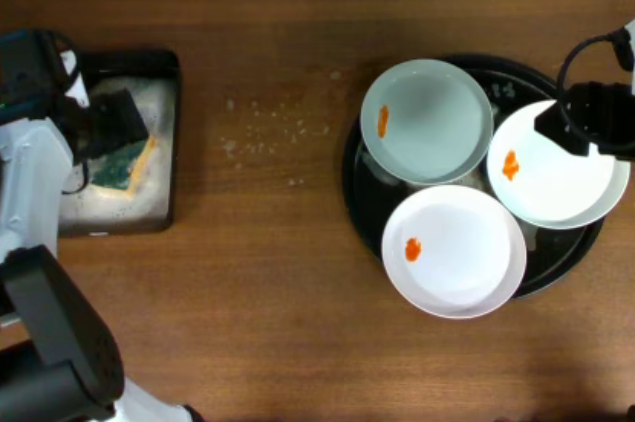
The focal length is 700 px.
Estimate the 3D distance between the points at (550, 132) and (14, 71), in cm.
51.7
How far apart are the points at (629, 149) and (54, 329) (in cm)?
47.8
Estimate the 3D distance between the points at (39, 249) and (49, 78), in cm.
27.1
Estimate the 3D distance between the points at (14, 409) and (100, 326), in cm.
7.3
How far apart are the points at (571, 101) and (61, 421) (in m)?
0.49
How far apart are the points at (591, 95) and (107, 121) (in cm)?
53.2
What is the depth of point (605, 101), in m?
0.62
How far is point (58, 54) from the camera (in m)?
0.71
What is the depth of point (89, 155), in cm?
78.7
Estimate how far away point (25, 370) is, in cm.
46.1
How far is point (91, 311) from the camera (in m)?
0.49
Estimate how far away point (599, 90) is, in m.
0.63
